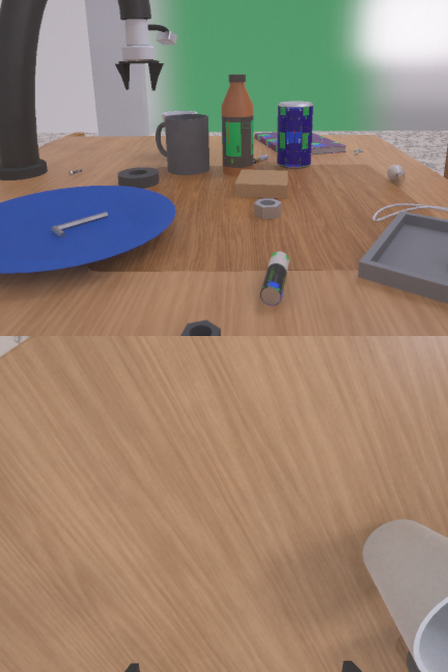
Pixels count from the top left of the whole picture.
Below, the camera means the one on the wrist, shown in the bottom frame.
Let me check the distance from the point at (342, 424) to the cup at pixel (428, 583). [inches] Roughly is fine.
~4 in
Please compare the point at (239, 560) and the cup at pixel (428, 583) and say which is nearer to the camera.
the cup at pixel (428, 583)
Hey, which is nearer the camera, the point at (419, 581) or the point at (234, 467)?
the point at (419, 581)
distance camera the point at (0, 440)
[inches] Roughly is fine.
~9 in
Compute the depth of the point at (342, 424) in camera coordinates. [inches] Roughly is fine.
~10 in
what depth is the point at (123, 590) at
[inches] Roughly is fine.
~11 in
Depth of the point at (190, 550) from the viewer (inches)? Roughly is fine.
~11 in
